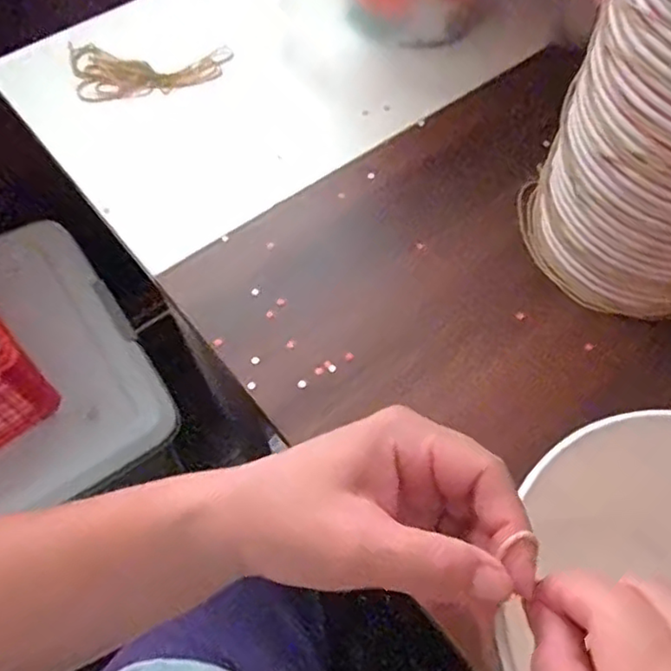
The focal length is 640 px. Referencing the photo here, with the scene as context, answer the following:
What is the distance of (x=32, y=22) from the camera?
2.898 feet

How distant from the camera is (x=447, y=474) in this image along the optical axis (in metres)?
0.23

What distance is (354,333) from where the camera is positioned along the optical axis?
459 millimetres

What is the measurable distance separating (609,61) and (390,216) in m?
0.19

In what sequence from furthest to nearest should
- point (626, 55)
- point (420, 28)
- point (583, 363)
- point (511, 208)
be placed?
1. point (420, 28)
2. point (511, 208)
3. point (583, 363)
4. point (626, 55)

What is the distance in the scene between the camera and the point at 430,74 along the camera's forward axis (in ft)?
2.03

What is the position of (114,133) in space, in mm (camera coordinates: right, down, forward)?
(-197, -181, 616)

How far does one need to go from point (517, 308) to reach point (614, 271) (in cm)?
7.1

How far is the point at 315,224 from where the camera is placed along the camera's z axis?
508 mm

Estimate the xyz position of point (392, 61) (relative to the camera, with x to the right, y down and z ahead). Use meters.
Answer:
(0.054, -0.249, 0.603)

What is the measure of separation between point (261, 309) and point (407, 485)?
0.27 m

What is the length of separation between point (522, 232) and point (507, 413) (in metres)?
0.15

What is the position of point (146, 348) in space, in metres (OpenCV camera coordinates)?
(-0.268, 0.021, 0.955)

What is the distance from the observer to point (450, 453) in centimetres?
22.7

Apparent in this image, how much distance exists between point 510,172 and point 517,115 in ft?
0.21

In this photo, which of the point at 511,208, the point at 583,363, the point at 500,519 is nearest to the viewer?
the point at 500,519

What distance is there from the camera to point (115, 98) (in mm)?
603

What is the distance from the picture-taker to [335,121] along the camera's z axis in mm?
647

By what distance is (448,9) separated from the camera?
0.58m

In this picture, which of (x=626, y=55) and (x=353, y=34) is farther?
(x=353, y=34)

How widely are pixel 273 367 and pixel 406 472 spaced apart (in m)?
0.23

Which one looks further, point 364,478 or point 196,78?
point 196,78

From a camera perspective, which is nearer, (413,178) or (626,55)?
(626,55)
